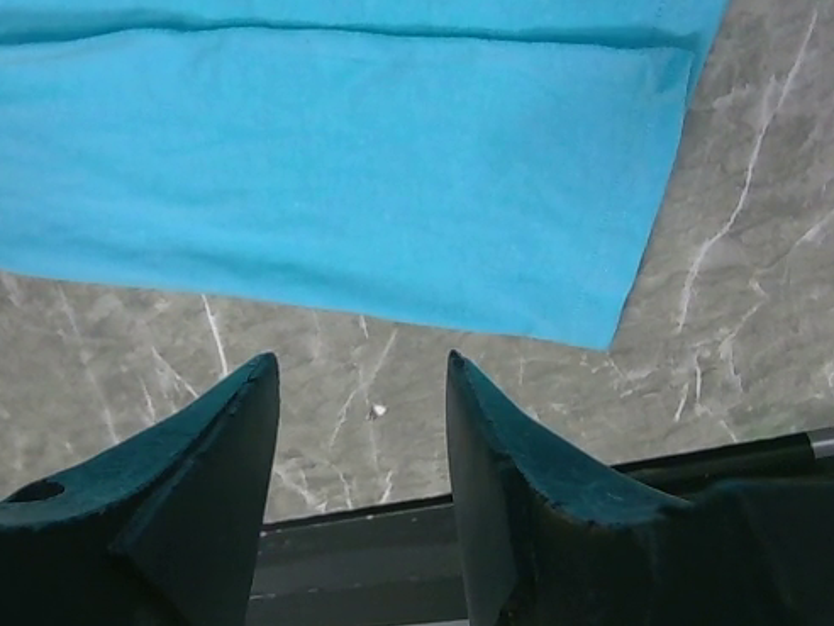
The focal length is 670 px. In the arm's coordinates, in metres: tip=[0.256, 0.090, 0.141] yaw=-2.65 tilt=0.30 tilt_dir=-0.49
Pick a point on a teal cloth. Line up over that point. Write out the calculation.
Teal cloth: pixel (390, 100)
Going straight down, the gripper lands at: (431, 140)
Error right in the image ~ -0.016 m
Error up in the image ~ 0.015 m
Image right, in the arm's axes = (cos(yaw), sin(yaw)) = (cos(-2.65), sin(-2.65)) = (-0.882, -0.472)
Image up, in the arm's axes = (-sin(yaw), cos(yaw)) = (0.472, -0.882)
Move = error right * image right + error up * image up = -0.016 * (-0.882, -0.472) + 0.015 * (0.472, -0.882) = (0.021, -0.006) m
Target = tip + move = (0.256, 0.090) + (0.021, -0.006) = (0.277, 0.084) m
Length of the move = sqrt(0.021**2 + (-0.006)**2) = 0.022 m
Lined up to begin with (within 0.02 m)? 0.022 >= 0.02, so no
